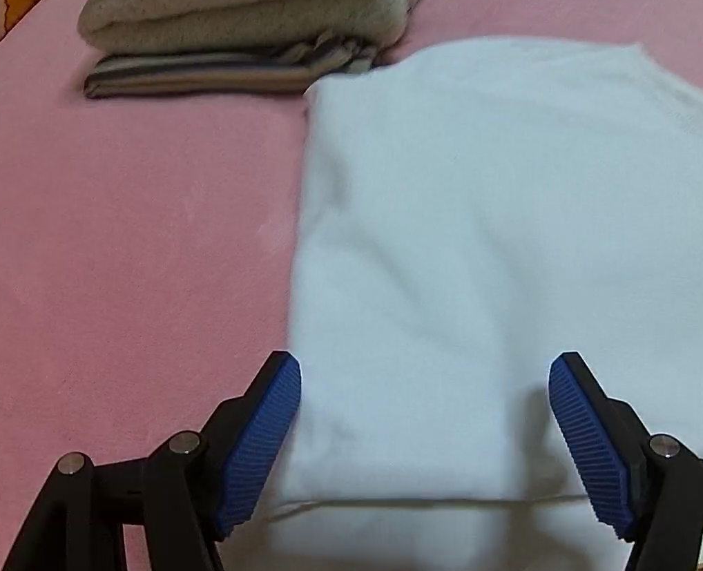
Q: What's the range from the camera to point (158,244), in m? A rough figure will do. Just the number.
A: 0.18
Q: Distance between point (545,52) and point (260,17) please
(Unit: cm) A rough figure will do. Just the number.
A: 16
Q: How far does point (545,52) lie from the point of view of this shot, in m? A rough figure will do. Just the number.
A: 0.19
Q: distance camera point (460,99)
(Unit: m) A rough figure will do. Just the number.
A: 0.18
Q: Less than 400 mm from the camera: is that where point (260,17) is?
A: Yes.
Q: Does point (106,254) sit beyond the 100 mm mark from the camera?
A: Yes.
